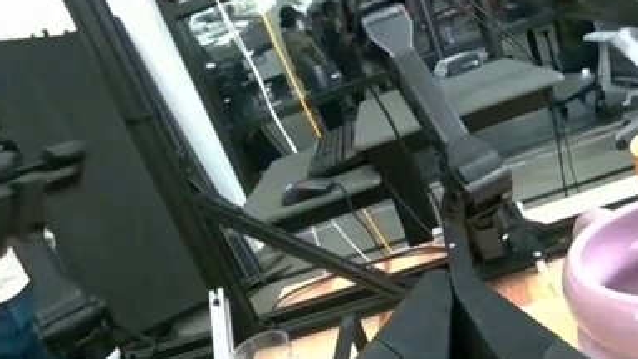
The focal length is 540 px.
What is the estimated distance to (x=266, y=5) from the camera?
3.698 meters

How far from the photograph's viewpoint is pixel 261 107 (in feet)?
12.745

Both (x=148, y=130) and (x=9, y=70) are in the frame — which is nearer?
(x=148, y=130)

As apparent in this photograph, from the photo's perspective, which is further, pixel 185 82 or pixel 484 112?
pixel 185 82

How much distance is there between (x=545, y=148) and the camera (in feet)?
11.488

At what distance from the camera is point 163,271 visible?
312.4 cm

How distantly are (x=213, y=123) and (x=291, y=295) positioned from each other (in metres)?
3.077

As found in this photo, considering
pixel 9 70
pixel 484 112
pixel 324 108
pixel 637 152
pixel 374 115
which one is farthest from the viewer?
pixel 324 108

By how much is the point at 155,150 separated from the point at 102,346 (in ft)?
1.063

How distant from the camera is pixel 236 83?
3867 millimetres

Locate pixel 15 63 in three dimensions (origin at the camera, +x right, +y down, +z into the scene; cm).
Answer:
(-150.3, -57.7, 297.8)

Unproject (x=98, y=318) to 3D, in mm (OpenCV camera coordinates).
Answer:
(-313, 201, 826)

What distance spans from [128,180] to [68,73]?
642 millimetres

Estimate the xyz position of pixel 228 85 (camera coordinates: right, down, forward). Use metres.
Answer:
(-0.604, -0.645, 3.877)

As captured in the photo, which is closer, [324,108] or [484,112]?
[484,112]

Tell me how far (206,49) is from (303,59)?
2.154 feet

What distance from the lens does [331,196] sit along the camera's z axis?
1.146 meters

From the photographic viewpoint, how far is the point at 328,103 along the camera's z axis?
12.083 ft

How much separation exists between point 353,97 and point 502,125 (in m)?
2.624

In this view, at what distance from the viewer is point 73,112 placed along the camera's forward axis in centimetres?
305.1

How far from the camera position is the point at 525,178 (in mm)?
3221

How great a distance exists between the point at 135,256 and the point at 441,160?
8.679ft

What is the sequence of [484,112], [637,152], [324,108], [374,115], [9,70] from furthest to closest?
[324,108] → [9,70] → [374,115] → [484,112] → [637,152]
